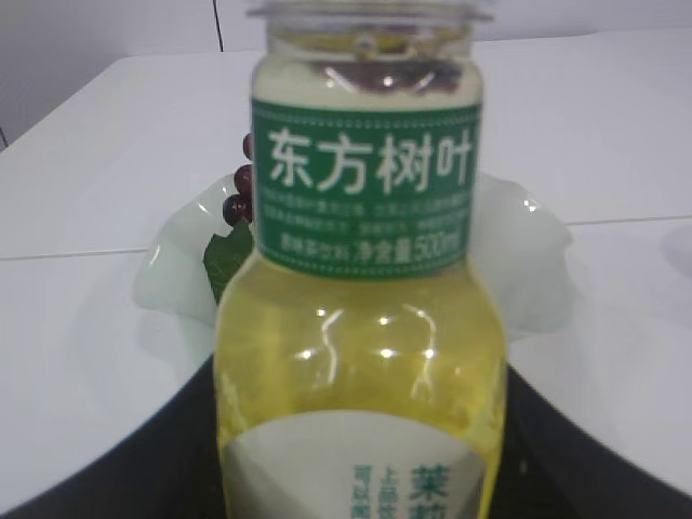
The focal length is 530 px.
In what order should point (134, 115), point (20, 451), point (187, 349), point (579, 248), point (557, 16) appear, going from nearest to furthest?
point (20, 451) → point (187, 349) → point (579, 248) → point (134, 115) → point (557, 16)

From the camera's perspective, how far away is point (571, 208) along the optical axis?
0.408 meters

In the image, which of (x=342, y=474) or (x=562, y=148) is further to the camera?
(x=562, y=148)

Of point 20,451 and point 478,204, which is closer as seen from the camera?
point 20,451

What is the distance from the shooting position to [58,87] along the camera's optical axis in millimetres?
894

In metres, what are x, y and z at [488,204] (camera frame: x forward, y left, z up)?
(0.324, -0.086, 0.022)

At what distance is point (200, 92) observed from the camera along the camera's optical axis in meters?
0.696

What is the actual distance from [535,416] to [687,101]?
24.92 inches

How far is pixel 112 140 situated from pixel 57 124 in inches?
3.90

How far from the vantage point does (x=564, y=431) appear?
3.27 inches

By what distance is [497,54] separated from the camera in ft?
2.589

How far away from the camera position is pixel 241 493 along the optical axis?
90 millimetres

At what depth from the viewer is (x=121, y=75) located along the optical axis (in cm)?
78.1

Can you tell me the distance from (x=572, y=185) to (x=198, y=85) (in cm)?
50.4

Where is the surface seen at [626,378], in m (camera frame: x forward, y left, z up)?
(0.263, -0.137, -0.067)

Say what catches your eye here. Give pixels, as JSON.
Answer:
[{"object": "bottle", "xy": [362, 325]}]

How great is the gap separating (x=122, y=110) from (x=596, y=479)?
679 mm

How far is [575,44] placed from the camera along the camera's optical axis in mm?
815
